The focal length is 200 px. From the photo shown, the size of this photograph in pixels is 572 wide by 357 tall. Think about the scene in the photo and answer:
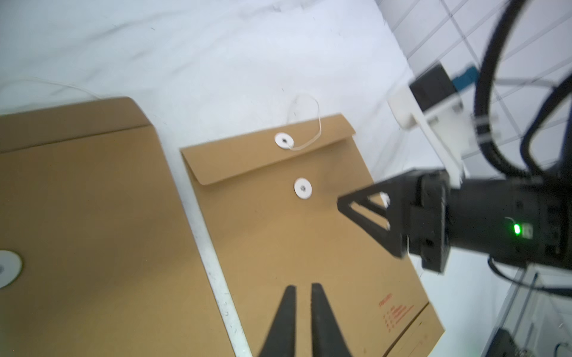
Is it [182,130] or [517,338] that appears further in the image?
[517,338]

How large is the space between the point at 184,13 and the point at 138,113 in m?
0.158

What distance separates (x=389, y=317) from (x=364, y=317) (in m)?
0.041

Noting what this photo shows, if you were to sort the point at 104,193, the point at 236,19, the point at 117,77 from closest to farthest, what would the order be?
the point at 104,193, the point at 117,77, the point at 236,19

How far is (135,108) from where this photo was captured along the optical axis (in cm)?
19.8

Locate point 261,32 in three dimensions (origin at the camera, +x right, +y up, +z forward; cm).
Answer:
(-5.4, 21.6, 31.5)

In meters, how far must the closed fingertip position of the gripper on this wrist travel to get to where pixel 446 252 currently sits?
0.128

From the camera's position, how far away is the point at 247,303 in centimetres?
19.8

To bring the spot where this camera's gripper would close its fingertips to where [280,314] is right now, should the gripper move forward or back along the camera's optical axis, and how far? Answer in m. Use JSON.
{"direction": "back", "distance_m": 0.021}

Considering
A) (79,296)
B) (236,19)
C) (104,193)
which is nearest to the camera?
(79,296)

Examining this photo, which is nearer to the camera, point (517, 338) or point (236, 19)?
point (236, 19)

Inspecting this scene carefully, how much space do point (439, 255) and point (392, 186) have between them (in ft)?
0.188

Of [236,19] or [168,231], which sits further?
[236,19]

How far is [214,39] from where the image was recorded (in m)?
0.274

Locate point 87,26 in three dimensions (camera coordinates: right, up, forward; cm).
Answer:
(-22.0, 15.1, 21.1)

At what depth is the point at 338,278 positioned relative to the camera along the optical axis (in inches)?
9.68

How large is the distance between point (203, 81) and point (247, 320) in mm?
259

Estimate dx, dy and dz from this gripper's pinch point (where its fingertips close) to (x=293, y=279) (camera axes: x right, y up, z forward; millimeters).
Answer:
(-2, -54, 128)

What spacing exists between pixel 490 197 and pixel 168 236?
265 mm

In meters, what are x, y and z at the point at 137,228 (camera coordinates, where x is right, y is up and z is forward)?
(-0.142, -0.041, 0.179)

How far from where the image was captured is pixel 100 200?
0.570ft

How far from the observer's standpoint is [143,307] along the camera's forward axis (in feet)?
0.546

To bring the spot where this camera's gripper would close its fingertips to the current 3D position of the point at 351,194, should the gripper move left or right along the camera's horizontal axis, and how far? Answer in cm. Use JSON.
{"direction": "right", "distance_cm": 5.8}

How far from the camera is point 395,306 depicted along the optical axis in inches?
10.52

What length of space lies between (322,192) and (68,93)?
28.0 cm

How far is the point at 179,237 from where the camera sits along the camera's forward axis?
0.621ft

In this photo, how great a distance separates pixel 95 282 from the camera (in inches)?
6.25
